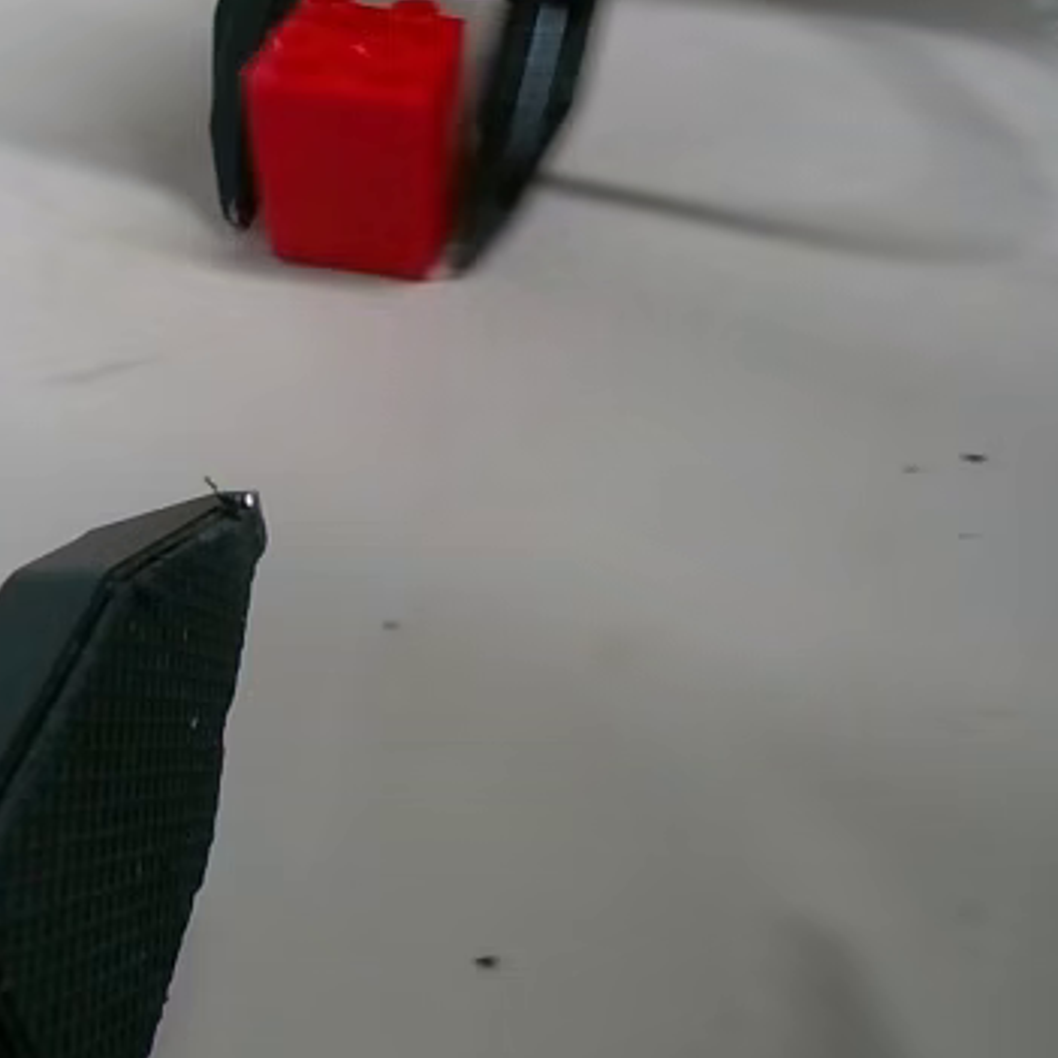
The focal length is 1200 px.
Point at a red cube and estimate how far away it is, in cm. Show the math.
Pixel: (354, 82)
Edges: (339, 268), (357, 0)
Apparent size = sqrt((357 - 339)**2 + (268 - 0)**2) = 269 px
Physical size ~ 4.8 cm
Depth = focal length * physical size / apparent size = 1200 * 4.8 / 269 = 21.4 cm
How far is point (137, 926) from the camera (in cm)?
7.4
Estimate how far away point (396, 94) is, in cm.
20.1
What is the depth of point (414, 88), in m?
0.20
